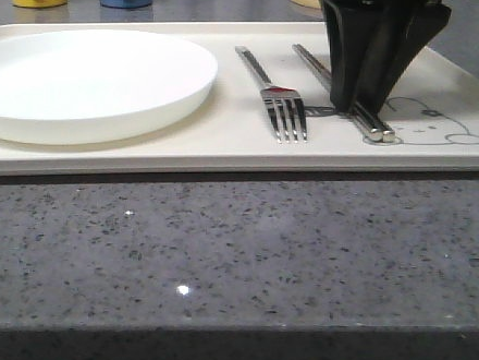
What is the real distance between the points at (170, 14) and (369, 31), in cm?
51.8
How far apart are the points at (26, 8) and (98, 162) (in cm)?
43.0
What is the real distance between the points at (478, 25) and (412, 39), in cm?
66.7
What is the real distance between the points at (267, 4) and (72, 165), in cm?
61.1
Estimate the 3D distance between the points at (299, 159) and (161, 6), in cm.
55.9
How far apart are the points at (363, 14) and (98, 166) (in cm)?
16.2
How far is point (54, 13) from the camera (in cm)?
64.1
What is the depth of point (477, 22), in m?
0.861
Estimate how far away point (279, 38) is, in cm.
50.0
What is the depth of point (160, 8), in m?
0.779
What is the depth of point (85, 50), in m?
0.442
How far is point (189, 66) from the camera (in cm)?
40.6
